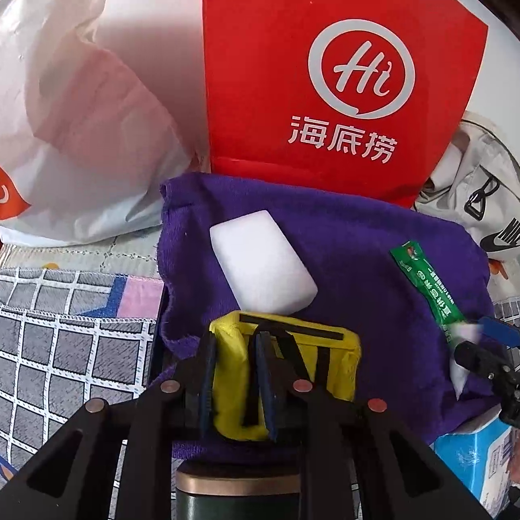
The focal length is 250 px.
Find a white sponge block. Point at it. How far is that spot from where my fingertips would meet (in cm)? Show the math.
Where the fingertips would meet: at (234, 341), depth ≈ 13.1 cm
White sponge block: at (263, 263), depth ≈ 16.6 cm
Ahead = object depth - fingertip depth = 16.6 - 13.1 = 3.5 cm
Right of the fingertips ≈ 2.0 cm
Down from the fingertips ≈ -4.4 cm
Straight-line distance = sqrt(ahead^2 + right^2 + down^2) = sqrt(3.5^2 + 2.0^2 + (-4.4)^2) = 6.0 cm
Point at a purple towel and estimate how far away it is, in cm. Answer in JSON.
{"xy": [352, 255], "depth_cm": 21.1}
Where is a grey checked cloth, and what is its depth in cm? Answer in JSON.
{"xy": [50, 359], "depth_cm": 15.4}
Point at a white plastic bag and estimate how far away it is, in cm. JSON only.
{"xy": [50, 130], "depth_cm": 8.6}
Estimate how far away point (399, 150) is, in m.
0.161
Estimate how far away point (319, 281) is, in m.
0.197
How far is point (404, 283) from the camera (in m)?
0.196
